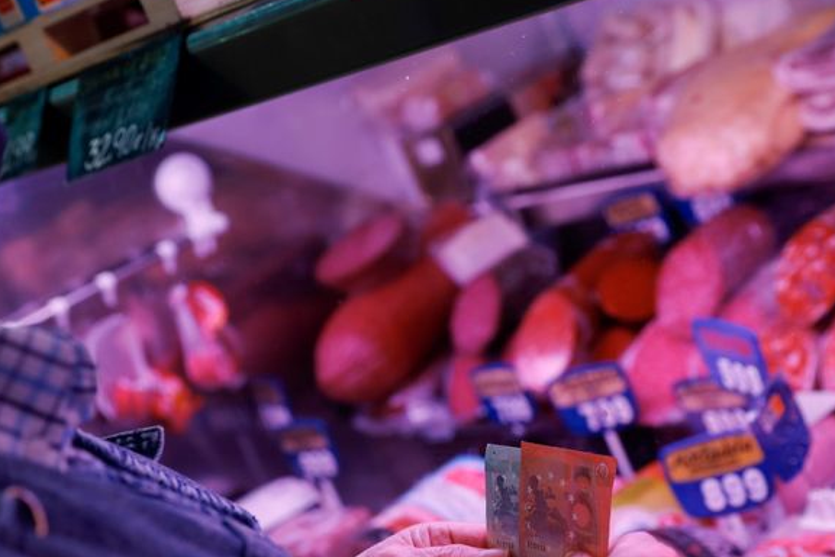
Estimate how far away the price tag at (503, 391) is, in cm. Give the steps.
Opposite edges: (488, 363), (521, 426)
Physical span ≈ 15.2 cm
Apparent span = √((521 − 488)² + (426 − 363)²) = 71 px
Focal length ≈ 1060 px
Depth = focal length × physical span ÷ apparent span = 1060 × 15.2 ÷ 71 = 226.9 cm
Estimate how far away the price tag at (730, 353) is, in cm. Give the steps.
Opposite edges: (715, 318), (753, 398)
Physical span ≈ 15.3 cm
Apparent span = √((753 − 715)² + (398 − 318)²) = 89 px
Depth = focal length × physical span ÷ apparent span = 1060 × 15.3 ÷ 89 = 182.2 cm
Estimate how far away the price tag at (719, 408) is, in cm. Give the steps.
Opposite edges: (674, 386), (750, 423)
Physical span ≈ 14.8 cm
Apparent span = √((750 − 674)² + (423 − 386)²) = 85 px
Depth = focal length × physical span ÷ apparent span = 1060 × 14.8 ÷ 85 = 184.6 cm
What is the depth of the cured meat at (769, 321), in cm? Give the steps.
Opposite edges: (733, 295), (814, 386)
Physical span ≈ 23.7 cm
Apparent span = √((814 − 733)² + (386 − 295)²) = 122 px
Depth = focal length × physical span ÷ apparent span = 1060 × 23.7 ÷ 122 = 205.9 cm
